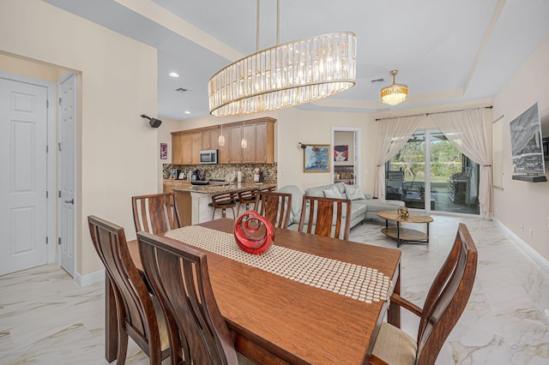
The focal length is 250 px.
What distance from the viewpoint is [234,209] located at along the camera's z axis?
4.56 meters

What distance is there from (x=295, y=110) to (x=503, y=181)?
447cm

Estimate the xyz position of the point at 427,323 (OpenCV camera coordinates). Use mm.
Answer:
(636, 586, 1020)

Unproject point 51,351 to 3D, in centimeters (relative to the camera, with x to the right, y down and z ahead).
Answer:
(-154, 117, 169)

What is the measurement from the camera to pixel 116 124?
2754 mm

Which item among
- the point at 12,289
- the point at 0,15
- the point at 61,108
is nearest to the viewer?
the point at 0,15

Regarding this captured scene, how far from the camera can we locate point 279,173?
555cm

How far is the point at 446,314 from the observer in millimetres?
811

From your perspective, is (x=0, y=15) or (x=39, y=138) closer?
(x=0, y=15)

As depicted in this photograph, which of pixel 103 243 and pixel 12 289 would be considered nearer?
pixel 103 243

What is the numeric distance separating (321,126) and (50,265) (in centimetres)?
584

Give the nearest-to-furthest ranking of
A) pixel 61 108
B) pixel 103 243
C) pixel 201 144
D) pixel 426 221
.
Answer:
1. pixel 103 243
2. pixel 61 108
3. pixel 426 221
4. pixel 201 144

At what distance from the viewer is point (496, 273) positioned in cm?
289

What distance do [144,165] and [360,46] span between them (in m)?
3.36

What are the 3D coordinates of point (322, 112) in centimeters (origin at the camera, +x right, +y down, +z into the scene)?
(128, -184, 647)

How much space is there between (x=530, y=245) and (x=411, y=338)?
3669 millimetres

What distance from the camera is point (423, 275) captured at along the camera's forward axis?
112 inches

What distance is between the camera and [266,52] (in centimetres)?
153

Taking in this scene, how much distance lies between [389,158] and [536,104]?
3.72 meters

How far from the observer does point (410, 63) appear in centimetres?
405

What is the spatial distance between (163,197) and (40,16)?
76.6 inches

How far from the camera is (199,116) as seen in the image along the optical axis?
7.16m
